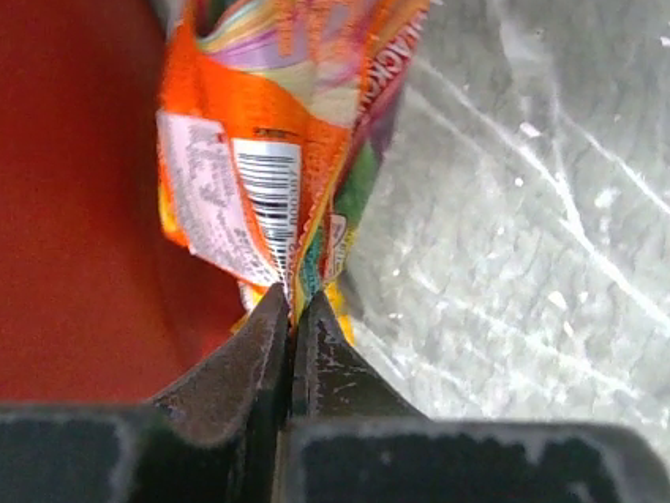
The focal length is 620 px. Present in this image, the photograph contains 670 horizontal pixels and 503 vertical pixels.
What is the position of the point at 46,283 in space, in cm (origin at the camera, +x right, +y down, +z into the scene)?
(-9.9, 1.1, 21.1)

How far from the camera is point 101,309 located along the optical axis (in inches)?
9.14

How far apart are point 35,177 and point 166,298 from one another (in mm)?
76

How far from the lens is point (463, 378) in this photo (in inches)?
11.32

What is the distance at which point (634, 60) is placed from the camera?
17.3cm

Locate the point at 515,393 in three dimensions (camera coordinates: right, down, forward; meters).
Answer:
(0.078, 0.061, 0.272)

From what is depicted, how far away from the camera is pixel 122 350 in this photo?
0.800ft

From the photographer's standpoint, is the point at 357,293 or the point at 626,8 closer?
the point at 626,8

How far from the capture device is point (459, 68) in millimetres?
206

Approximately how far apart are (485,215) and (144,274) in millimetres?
136

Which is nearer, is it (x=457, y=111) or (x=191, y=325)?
(x=457, y=111)

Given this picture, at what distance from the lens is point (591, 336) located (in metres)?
0.232

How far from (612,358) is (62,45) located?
232 mm

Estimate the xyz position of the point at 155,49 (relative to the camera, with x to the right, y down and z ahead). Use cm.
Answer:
(-7.7, -8.7, 26.2)

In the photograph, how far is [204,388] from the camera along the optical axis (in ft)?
0.273

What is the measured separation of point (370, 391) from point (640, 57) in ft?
0.457

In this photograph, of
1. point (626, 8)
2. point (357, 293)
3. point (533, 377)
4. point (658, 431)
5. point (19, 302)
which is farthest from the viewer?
point (357, 293)

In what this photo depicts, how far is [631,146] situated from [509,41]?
49 mm

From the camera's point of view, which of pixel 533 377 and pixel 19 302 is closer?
pixel 19 302

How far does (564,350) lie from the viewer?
0.243 metres

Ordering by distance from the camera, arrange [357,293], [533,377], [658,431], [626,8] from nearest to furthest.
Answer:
[626,8] < [658,431] < [533,377] < [357,293]

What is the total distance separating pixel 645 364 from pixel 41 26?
0.247 meters

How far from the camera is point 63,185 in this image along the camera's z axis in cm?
21.7
